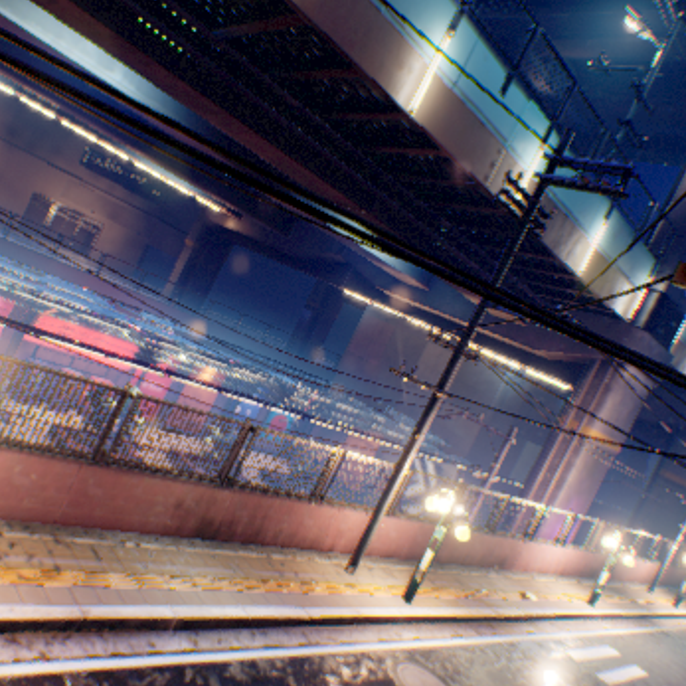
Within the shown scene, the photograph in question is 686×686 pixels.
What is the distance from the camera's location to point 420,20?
13.3 m

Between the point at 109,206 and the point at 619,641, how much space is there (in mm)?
47316

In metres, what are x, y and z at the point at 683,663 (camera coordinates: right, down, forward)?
(10.21, 9.69, 20.83)

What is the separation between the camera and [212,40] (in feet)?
44.5

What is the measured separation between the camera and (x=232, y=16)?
13259 mm

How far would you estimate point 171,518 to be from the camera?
10.4m

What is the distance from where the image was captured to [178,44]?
515 inches

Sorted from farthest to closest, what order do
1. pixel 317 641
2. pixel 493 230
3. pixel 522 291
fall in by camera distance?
pixel 522 291
pixel 493 230
pixel 317 641

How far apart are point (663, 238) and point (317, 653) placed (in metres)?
21.9

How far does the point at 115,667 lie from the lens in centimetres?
726

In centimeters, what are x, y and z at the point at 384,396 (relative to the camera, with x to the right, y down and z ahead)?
(259, 351, 4353)

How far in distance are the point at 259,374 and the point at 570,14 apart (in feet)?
77.4

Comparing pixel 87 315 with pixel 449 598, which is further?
pixel 87 315

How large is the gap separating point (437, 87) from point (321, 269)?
23956 mm

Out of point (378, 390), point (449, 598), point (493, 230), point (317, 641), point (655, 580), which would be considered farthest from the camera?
point (378, 390)

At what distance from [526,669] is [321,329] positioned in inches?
1747

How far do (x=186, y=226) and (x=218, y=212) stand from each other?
14.4m

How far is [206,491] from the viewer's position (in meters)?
10.7

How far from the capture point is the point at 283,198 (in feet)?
8.98

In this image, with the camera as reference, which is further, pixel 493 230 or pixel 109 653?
pixel 493 230

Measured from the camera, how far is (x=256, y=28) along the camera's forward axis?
1272 cm

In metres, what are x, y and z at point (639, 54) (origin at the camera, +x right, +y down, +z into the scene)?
(15.51, -15.38, 34.51)
